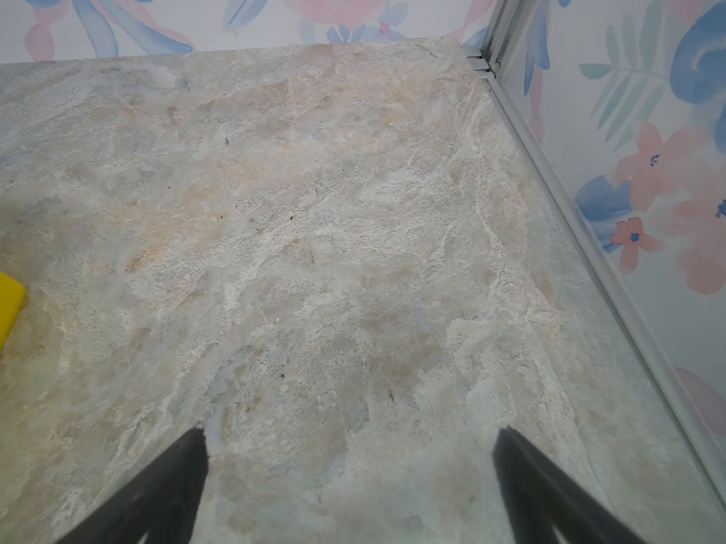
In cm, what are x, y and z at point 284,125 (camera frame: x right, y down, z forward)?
(-8.7, -15.0, 33.1)

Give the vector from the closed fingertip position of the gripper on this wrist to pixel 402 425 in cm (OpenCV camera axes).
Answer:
(3.0, 4.9, 11.9)

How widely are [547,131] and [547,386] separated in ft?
1.01

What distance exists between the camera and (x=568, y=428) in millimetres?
221

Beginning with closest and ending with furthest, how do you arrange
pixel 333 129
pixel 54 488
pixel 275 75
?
pixel 54 488 < pixel 333 129 < pixel 275 75

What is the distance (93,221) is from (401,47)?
1.321 feet

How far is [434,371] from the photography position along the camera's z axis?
0.23 metres

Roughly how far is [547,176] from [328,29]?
1.065ft

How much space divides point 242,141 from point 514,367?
0.32 metres

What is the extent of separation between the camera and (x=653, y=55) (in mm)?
271

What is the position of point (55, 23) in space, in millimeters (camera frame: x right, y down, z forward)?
(-352, -267, 338)

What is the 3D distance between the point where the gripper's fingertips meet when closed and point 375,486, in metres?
0.13

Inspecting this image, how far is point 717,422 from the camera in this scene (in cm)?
25.7

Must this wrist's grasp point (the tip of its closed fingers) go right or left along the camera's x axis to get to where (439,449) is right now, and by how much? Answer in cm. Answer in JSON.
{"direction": "right", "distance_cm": 5.5}

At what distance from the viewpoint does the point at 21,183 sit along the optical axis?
27.6cm

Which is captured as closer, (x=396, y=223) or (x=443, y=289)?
(x=443, y=289)

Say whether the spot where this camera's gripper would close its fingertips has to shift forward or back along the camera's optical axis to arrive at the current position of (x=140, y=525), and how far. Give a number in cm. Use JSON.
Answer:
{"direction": "back", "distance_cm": 2.6}

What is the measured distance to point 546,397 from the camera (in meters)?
0.23

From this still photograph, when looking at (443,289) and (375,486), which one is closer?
(375,486)

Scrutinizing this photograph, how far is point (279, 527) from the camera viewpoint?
18.3 cm

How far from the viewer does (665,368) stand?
0.904 feet

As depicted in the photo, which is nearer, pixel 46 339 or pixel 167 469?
pixel 167 469

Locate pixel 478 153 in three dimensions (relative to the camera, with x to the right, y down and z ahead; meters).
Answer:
(0.123, -0.119, 0.332)

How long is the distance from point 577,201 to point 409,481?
342 millimetres

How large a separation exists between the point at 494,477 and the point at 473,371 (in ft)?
0.21

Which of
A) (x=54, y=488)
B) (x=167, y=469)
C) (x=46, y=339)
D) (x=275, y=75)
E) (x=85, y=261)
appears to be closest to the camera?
(x=167, y=469)

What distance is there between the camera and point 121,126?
317 mm
